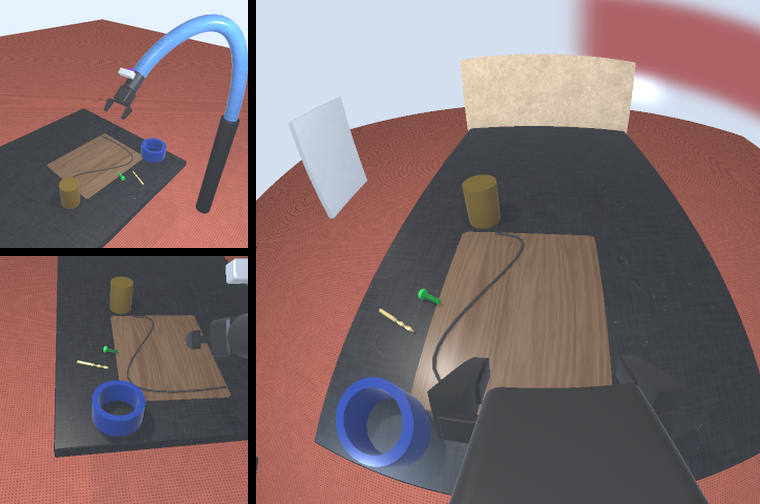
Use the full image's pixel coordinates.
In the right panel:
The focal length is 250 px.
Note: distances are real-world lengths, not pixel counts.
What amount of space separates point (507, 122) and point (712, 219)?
5.299ft

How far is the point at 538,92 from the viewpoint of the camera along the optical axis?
799 millimetres

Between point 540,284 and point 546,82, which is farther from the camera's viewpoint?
point 546,82

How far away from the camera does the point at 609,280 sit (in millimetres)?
357

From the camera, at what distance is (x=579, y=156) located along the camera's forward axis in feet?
2.190

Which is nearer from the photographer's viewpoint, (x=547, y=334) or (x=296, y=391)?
(x=547, y=334)

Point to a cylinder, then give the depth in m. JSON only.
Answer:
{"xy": [482, 201], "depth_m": 0.423}

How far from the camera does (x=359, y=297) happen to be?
119.8 centimetres

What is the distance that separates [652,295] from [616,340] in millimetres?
99

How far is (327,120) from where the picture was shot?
59.94 inches

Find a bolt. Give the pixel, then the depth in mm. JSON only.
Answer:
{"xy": [427, 296], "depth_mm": 350}

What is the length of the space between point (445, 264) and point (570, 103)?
77.4 cm

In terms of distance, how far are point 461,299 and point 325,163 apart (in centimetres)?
206.2

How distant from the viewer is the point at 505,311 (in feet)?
1.102

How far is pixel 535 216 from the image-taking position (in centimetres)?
47.9

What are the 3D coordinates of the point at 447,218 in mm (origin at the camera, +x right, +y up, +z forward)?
(-122, 66, 497)

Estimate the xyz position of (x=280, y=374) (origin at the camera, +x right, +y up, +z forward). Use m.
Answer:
(-1.231, -0.638, 0.852)

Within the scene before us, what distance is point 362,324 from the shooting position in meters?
0.333
